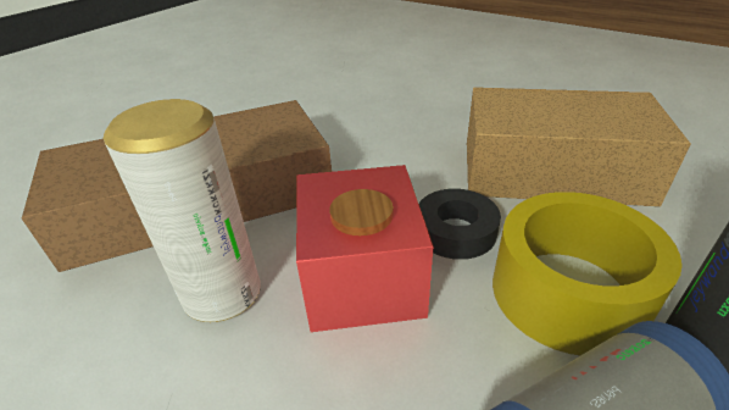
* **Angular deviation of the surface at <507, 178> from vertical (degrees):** 0
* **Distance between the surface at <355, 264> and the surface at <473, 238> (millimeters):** 108
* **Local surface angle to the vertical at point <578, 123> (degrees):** 90
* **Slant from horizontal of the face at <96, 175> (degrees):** 0
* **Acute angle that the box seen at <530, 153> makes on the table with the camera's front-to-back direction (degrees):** 79
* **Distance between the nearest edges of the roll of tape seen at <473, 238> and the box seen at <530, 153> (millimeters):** 18
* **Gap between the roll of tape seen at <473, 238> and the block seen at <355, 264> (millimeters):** 9
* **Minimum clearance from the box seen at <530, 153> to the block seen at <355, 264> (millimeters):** 75
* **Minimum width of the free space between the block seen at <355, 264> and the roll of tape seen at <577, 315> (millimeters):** 49
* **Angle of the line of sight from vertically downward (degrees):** 53
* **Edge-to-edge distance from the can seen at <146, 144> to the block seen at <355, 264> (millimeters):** 33
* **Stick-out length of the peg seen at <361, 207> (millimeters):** 6
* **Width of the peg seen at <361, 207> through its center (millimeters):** 38
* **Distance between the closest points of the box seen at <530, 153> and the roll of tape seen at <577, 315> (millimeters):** 55
